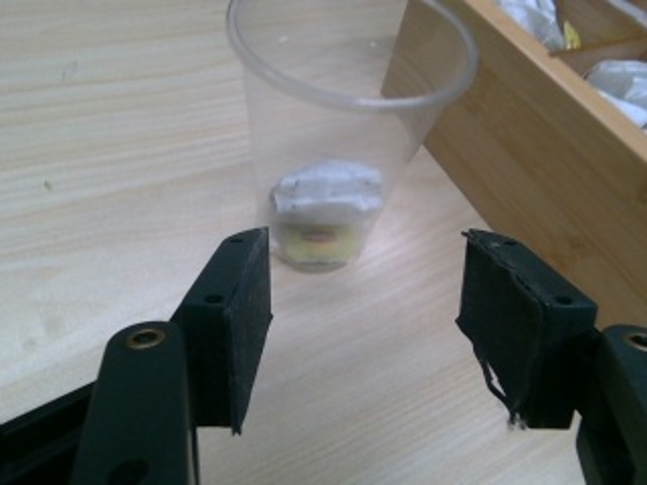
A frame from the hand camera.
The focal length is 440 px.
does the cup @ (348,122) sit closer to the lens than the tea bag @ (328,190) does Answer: Yes.
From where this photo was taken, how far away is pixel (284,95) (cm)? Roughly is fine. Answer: 11 centimetres.
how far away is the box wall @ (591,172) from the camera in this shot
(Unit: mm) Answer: 159 millimetres.
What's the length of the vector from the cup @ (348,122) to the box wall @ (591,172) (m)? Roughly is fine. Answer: 0.11 metres.
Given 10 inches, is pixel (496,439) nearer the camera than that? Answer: Yes.
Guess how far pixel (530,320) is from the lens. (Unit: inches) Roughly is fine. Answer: 3 inches.
